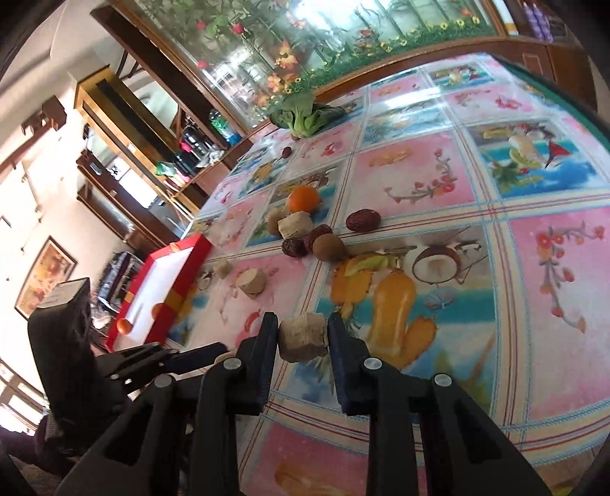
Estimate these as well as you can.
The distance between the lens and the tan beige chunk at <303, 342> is 0.11m.
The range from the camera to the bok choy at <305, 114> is 0.42m.
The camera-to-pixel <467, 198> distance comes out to 0.14m.
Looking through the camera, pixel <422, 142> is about 0.22m away.
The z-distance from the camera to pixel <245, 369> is 0.07m.
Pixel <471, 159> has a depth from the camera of 0.16m.
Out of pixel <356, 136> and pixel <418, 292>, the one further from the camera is pixel <356, 136>.
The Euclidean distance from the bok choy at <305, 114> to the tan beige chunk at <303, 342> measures 0.46m.
